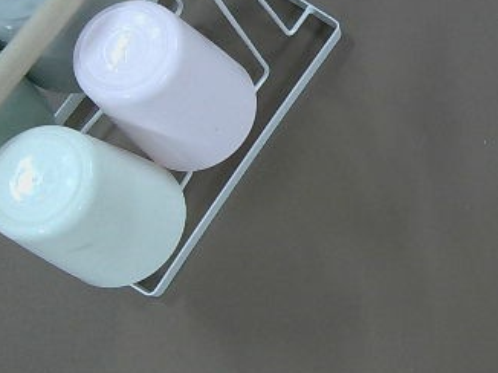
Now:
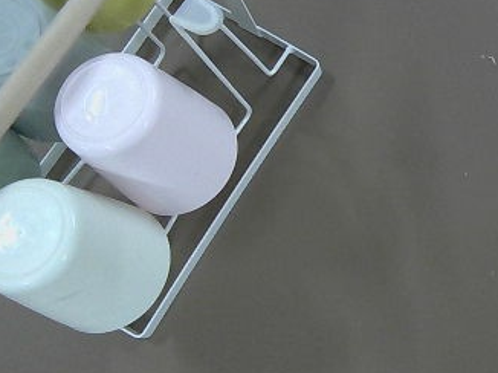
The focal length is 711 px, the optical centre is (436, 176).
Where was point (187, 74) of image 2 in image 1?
[206, 29]
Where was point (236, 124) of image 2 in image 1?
[254, 82]
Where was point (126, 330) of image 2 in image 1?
[136, 287]
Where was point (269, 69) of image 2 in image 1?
[288, 29]
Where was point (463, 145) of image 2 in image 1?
[483, 114]
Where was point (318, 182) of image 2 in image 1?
[335, 146]
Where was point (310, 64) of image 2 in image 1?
[330, 26]
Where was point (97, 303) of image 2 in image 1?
[111, 256]
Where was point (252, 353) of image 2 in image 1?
[264, 316]
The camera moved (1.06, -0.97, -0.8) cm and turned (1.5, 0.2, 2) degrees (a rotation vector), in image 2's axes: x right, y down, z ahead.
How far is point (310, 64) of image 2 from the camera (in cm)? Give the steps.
Match in image 1: (330, 26)
Lens distortion: small
Without the rotation = (330, 26) rotated by (-1.5, -0.2, -2) degrees = (323, 49)
Disparity in y = 49 − 64 = -15 px
Pixels from centre = 49 − 176 = -127 px
Depth = (focal length × move down − pixels from centre × move ahead) / disparity = (711 × (-0.97) − (-127) × (-0.8)) / (-15) = (-689.67 − 101.6) / (-15) = -791.27 / (-15) = 52.8 cm
